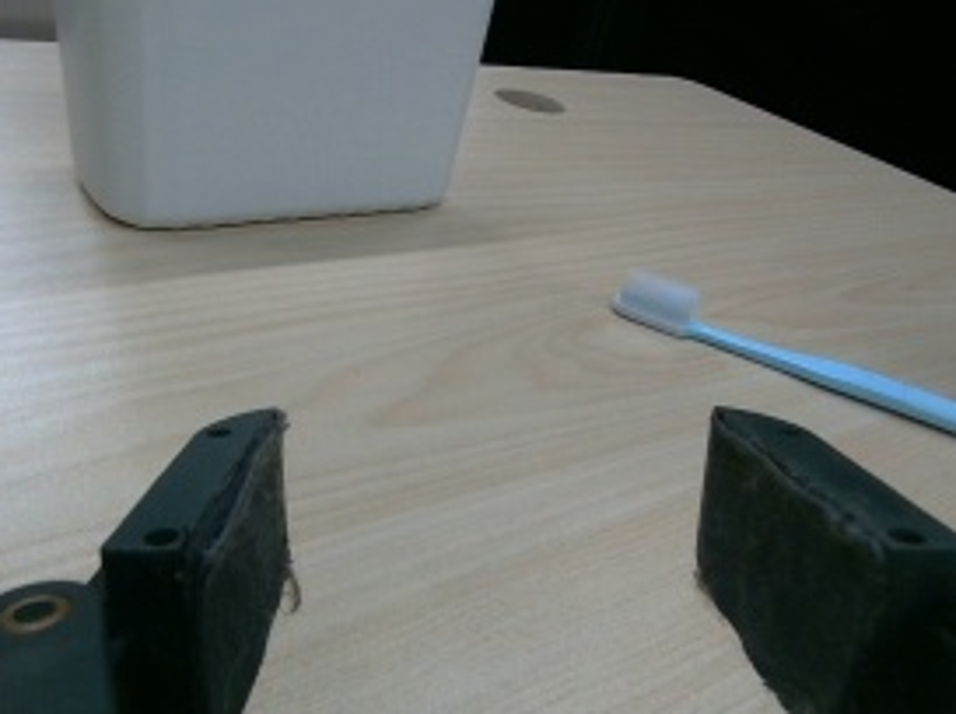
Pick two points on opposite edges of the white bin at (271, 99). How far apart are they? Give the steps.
Real size ~ 14.0 cm
Edge pixels: (68, 106), (463, 106)
Size in pixels = 463 - 68 = 395 px
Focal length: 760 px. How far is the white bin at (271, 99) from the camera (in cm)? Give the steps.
Distance = focal length * real size / size in pixels = 760 * 14.0 / 395 = 26.9 cm
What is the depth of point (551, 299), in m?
0.28
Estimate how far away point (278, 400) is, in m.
0.20
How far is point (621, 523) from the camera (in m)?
0.19
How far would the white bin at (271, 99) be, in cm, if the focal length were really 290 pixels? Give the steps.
Distance = focal length * real size / size in pixels = 290 * 14.0 / 395 = 10.3 cm
